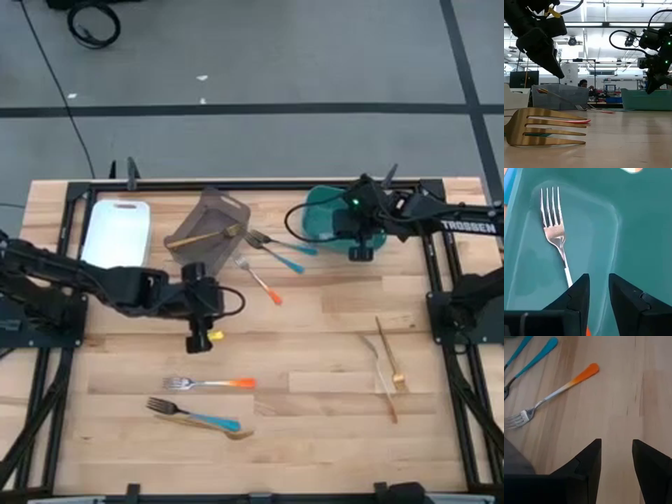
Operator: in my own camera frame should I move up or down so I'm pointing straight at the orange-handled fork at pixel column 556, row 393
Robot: up
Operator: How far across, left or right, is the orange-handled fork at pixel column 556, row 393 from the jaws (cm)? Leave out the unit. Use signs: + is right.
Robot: -8.6
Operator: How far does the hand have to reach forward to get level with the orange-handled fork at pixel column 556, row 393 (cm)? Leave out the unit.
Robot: 13.3
